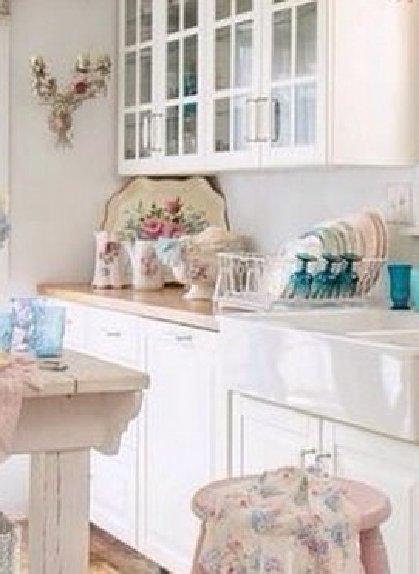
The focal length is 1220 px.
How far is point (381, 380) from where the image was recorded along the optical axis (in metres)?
2.64

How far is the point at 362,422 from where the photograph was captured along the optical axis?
8.98ft

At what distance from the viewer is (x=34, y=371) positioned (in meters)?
2.39

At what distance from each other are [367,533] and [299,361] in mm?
1010

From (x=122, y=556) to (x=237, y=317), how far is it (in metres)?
1.38

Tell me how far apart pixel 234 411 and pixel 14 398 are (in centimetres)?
120

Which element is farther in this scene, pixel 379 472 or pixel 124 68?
pixel 124 68

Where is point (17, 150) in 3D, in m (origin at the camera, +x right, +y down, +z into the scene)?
(-0.75, -0.53, 4.71)

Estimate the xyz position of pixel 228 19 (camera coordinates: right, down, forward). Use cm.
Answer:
(6, -89, 404)

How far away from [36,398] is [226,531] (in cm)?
61

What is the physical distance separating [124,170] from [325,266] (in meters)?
1.52

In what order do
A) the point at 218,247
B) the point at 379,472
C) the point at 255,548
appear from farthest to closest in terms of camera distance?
the point at 218,247 → the point at 379,472 → the point at 255,548

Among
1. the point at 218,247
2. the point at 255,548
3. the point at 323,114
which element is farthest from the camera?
the point at 218,247

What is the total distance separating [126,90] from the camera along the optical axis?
4.84 metres

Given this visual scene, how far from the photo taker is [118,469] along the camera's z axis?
4158 mm

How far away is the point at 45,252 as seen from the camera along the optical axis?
480 centimetres

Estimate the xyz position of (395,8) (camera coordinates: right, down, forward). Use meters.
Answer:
(0.54, -0.81, 3.51)

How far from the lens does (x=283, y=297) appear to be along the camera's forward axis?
3.55m

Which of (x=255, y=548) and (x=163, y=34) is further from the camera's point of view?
(x=163, y=34)

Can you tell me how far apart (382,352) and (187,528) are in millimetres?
1289

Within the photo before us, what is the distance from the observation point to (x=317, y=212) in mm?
4100

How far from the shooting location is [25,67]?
4710mm

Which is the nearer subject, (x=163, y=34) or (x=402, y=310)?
(x=402, y=310)
